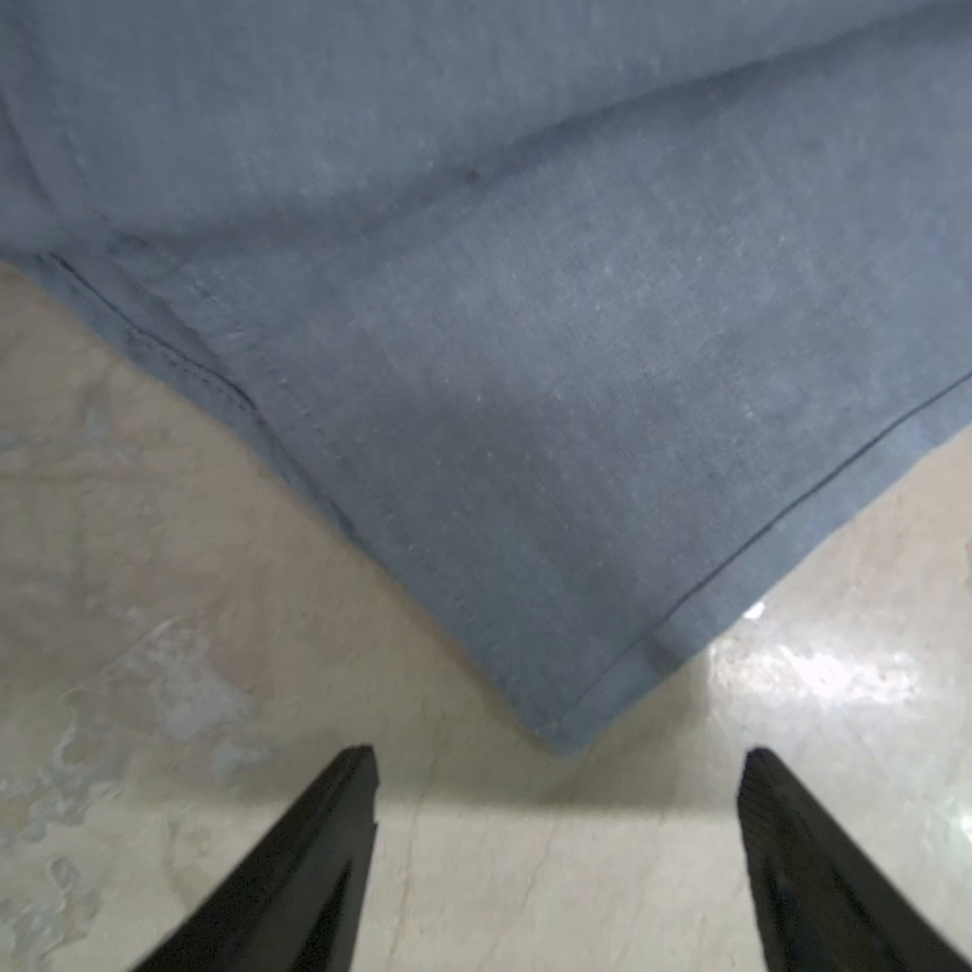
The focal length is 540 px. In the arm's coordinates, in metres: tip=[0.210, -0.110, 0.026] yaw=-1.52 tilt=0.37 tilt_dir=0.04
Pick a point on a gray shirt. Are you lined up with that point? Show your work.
Gray shirt: pixel (566, 379)
Where the gripper would land: (549, 741)
Error right in the image ≈ 0.003 m
Error up in the image ≈ 0.066 m
Image right, in the arm's axes = (cos(yaw), sin(yaw)) = (cos(-1.52), sin(-1.52)) = (0.051, -0.999)
Image up, in the arm's axes = (-sin(yaw), cos(yaw)) = (0.999, 0.051)
Move = error right × image right + error up × image up = 0.003 × (0.051, -0.999) + 0.066 × (0.999, 0.051) = (0.066, 0.000) m
Goal = tip + move = (0.210, -0.110) + (0.066, 0.000) = (0.276, -0.110) m
Distance to move = √(0.066² + 0.000²) = 0.066 m
Lined up (within 0.02 m)? 0.066 ≥ 0.02, so no
